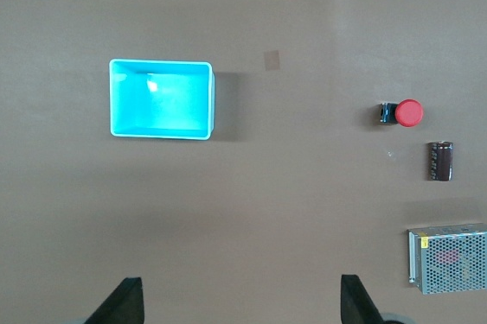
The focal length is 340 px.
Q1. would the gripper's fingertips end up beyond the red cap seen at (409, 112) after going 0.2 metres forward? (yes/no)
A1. No.

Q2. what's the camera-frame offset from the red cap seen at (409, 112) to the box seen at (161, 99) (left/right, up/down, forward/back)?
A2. Left by 0.369 metres / up by 0.031 metres / forward by 0.075 metres.

